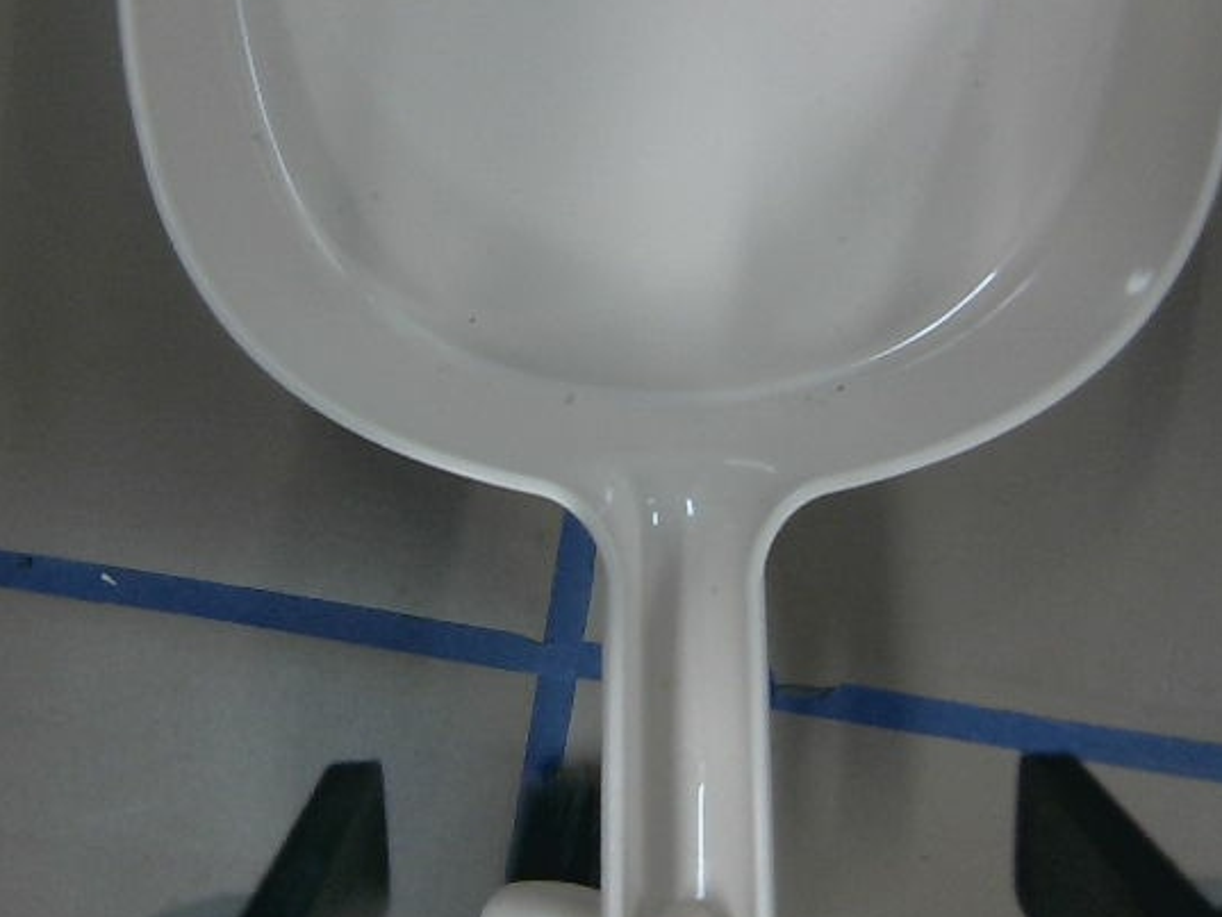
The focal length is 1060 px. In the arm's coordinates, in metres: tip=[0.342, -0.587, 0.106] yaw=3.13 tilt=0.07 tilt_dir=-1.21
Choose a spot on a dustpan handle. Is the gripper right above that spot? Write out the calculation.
Dustpan handle: pixel (686, 765)
Where the gripper would land: (691, 714)
Offset right in the image: about -0.001 m
Offset up in the image: about -0.009 m
Image right, in the arm's axes = (cos(yaw), sin(yaw)) = (cos(3.13), sin(3.13)) = (-1.000, 0.012)
Image up, in the arm's axes = (-sin(yaw), cos(yaw)) = (-0.012, -1.000)
Move = offset right * image right + offset up * image up = -0.001 * (-1.000, 0.012) + (-0.009) * (-0.012, -1.000) = (0.001, 0.009) m
Goal = tip + move = (0.342, -0.587) + (0.001, 0.009) = (0.343, -0.578) m
Length of the move = sqrt(0.001^2 + 0.009^2) = 0.009 m
Lined up (within 0.02 m)? 0.009 < 0.02, so yes
